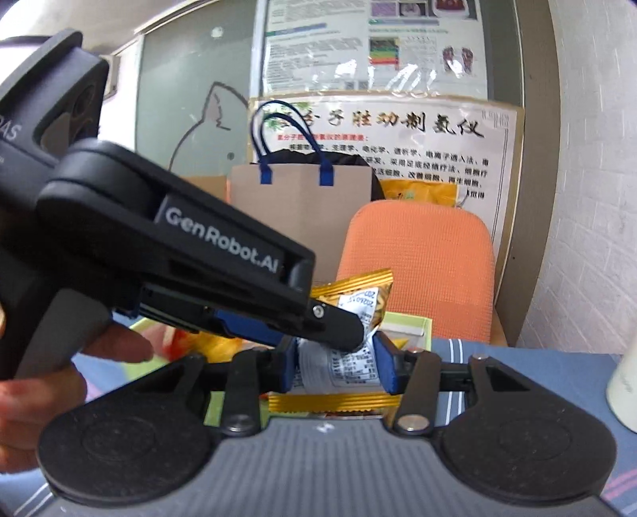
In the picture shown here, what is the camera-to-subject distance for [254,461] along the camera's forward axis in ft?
0.14

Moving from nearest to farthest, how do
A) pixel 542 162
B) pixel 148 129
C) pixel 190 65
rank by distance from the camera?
1. pixel 542 162
2. pixel 190 65
3. pixel 148 129

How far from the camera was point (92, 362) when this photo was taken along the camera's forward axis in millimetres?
299

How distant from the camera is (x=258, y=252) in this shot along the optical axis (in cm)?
7.6

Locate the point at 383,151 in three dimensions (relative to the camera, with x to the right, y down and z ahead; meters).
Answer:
(0.182, -0.381, 0.928)

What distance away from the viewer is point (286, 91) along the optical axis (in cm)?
95.2

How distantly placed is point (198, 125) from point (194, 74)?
267 millimetres

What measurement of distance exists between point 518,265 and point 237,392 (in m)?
1.07

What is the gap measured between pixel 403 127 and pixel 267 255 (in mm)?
950

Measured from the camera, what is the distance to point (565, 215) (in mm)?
671

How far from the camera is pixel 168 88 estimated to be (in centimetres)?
113.8

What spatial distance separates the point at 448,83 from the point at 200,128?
105.0 centimetres

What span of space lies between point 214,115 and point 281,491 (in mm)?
1376

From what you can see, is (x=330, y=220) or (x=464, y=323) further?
(x=330, y=220)

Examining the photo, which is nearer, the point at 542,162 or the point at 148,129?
the point at 542,162

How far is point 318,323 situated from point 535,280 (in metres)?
1.06

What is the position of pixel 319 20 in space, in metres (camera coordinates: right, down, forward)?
(-0.033, -0.891, 0.804)

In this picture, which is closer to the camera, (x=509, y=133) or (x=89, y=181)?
(x=89, y=181)

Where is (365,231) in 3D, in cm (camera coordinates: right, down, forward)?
(8.5, -7.8, 68.0)

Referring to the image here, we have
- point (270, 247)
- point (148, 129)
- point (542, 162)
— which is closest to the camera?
point (270, 247)

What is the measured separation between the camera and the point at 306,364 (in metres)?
0.13

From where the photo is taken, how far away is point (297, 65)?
902 mm

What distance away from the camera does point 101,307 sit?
8.4 centimetres
